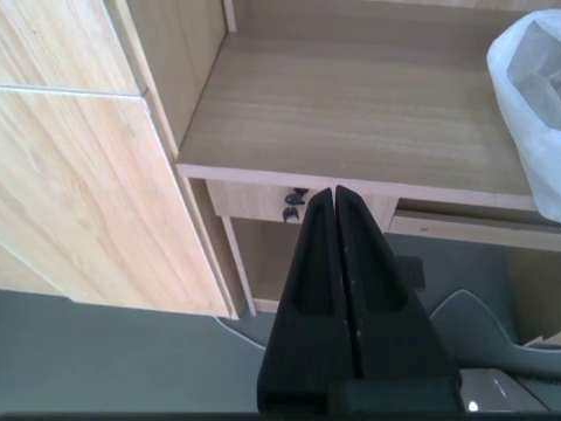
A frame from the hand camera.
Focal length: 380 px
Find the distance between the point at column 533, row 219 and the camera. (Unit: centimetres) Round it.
55
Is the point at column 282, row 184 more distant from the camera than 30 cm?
yes
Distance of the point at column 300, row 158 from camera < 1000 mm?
yes
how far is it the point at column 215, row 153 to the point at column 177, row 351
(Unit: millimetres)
705
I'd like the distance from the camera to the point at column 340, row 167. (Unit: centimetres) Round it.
49
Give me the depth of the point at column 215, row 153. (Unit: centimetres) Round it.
51
